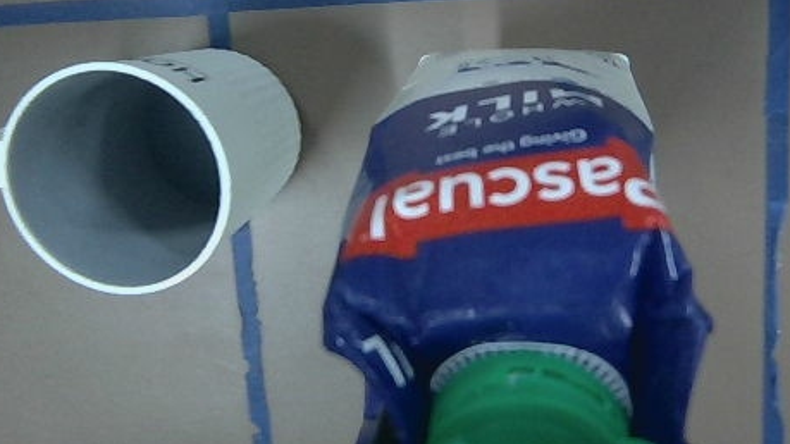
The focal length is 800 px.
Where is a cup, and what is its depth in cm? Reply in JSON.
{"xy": [128, 166], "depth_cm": 35.6}
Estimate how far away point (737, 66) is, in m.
0.343
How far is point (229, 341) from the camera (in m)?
0.389
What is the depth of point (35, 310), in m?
0.395
